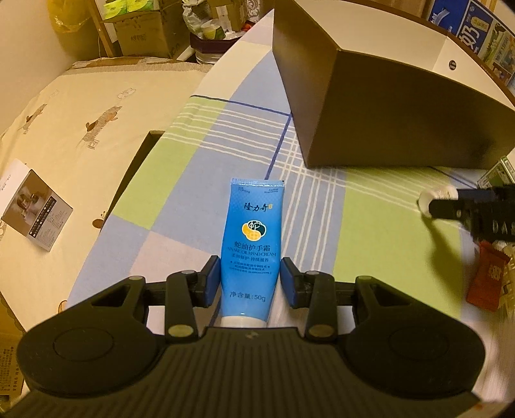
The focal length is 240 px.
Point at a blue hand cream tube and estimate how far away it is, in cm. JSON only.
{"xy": [251, 244], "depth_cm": 16.2}
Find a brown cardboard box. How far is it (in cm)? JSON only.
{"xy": [231, 12], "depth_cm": 74.6}
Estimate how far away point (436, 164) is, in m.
0.219
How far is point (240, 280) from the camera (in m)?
0.150
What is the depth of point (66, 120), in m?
0.686
